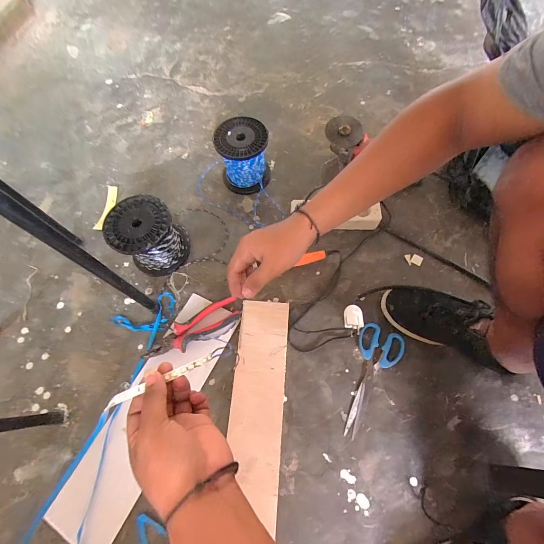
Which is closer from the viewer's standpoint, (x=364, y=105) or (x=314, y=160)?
(x=314, y=160)

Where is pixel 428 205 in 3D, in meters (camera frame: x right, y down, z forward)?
(0.370, -0.158, 0.646)

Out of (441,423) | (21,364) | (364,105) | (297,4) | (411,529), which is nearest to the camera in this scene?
(411,529)

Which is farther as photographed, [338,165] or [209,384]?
[338,165]

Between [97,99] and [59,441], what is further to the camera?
[97,99]

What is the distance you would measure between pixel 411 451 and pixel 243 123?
724 millimetres

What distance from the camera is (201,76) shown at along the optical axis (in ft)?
2.870

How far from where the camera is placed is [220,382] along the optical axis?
516 mm

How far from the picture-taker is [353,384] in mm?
512

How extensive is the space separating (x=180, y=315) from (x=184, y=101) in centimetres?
67.0

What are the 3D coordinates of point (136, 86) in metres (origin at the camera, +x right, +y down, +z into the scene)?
(-0.424, -0.581, 0.855)

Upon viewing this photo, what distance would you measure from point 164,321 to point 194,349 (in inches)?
3.52

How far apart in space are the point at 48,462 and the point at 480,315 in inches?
32.01

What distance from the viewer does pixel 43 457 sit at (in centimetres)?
48.5

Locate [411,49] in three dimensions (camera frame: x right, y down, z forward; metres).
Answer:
(0.467, -0.749, 0.915)

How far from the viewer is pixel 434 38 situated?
93.4cm

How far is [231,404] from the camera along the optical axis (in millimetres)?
484

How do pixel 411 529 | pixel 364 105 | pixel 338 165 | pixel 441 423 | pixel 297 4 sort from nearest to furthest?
pixel 411 529
pixel 441 423
pixel 338 165
pixel 364 105
pixel 297 4

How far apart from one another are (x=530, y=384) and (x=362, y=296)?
1.093ft

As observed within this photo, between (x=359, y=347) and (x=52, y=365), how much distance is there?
61.2cm

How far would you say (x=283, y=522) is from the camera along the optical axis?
431 mm

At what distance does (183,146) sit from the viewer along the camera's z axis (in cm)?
75.5

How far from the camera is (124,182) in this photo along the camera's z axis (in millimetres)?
716
